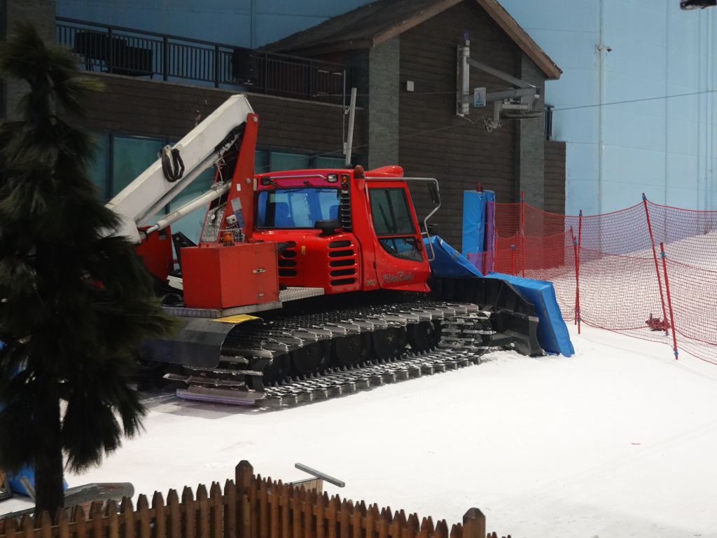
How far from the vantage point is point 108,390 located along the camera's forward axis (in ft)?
18.5

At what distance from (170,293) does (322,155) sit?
11011mm

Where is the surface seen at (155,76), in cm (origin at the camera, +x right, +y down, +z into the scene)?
(-474, -450, 2328)

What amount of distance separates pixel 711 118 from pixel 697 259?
7091 mm

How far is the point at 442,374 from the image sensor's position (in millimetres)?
13266

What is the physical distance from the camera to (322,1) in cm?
2750

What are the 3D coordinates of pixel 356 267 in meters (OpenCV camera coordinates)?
(-0.03, -0.02, 12.95)

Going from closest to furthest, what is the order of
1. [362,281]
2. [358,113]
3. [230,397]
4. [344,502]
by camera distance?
[344,502]
[230,397]
[362,281]
[358,113]

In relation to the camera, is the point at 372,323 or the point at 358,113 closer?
the point at 372,323

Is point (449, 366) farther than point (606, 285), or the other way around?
point (606, 285)

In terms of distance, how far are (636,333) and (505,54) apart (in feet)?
38.7

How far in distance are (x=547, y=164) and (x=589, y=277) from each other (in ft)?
12.5

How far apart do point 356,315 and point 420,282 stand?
1.76 metres

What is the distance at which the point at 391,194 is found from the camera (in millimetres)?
13766

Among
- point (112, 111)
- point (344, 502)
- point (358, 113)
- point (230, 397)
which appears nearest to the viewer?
point (344, 502)

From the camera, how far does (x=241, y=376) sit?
1098 cm

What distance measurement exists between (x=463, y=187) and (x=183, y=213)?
15.3m

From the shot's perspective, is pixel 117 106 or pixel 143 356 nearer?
pixel 143 356

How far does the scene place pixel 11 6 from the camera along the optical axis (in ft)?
57.1

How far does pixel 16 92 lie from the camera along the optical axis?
1706cm

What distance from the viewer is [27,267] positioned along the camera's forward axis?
5.37 m

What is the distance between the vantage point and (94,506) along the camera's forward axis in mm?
5086

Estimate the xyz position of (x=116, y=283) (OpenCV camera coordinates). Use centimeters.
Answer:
(-137, 8, 564)
